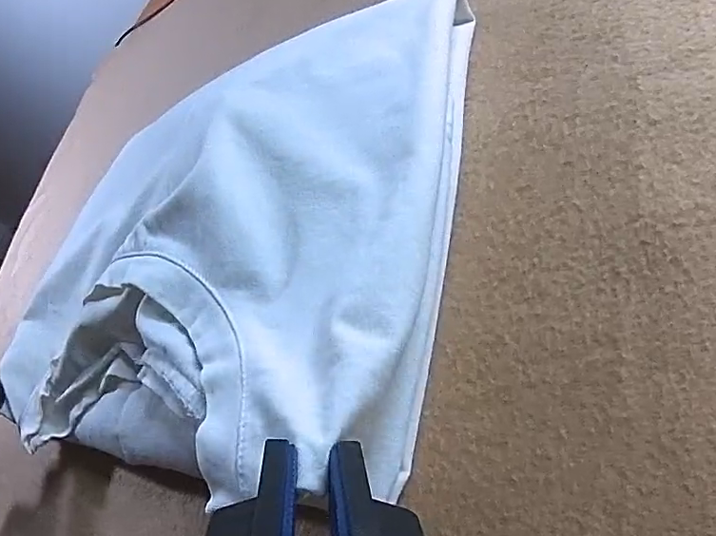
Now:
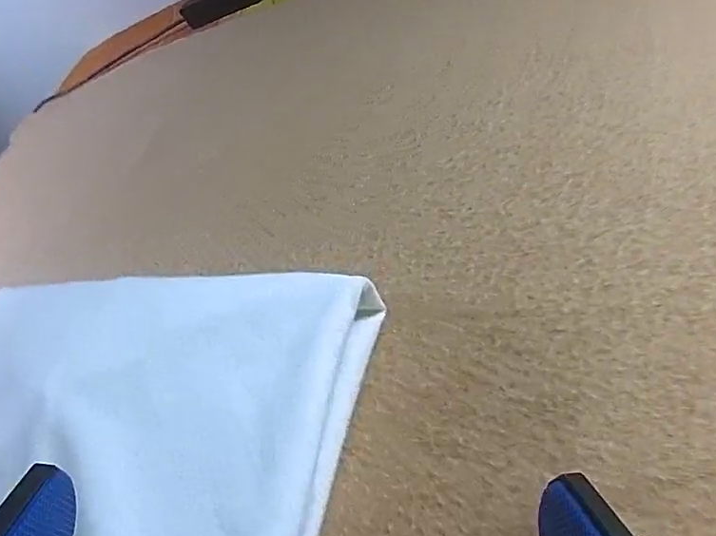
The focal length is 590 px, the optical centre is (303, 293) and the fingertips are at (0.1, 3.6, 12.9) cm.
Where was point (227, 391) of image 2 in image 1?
[377, 50]
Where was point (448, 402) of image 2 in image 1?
[532, 52]
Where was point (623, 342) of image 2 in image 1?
out of view
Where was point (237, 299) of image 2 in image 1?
[365, 15]
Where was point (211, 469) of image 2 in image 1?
[375, 93]
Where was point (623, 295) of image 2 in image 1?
out of view
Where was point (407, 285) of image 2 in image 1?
[485, 9]
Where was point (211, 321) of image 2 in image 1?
[350, 29]
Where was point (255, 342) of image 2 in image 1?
[389, 24]
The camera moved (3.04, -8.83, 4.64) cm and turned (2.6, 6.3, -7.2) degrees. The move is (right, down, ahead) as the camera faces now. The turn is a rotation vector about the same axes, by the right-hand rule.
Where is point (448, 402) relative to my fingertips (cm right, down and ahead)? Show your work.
Match in image 1: (532, 52)
Lens distortion: too large to triangulate
Estimated depth ≈ 13.7 cm
Right of the camera = (x − centre x) × depth ÷ focal length = (448 − 303) × 13.7 ÷ 590 = 3.4 cm
Down from the camera = (y − centre y) × depth ÷ focal length = (402 − 293) × 13.7 ÷ 590 = 2.5 cm
Offset = (right, down, depth) − fingertips = (3.4, 2.5, 13.7) − (0.1, 3.6, 12.9) = (3.3, -1.1, 0.8) cm
Would closing now pinch that exact spot? maybe
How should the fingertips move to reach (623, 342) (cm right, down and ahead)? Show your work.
Match in image 1: out of view, so can't triangulate
Estimated depth ≈ 12.1 cm
Right of the camera ≈ 7.4 cm
Down from the camera ≈ 1.1 cm
Offset = (right, down, depth) − fingertips = (7.4, 1.1, 12.1) − (0.1, 3.6, 12.9) = (7.3, -2.5, -0.8) cm
Would closing now pinch that exact spot? no
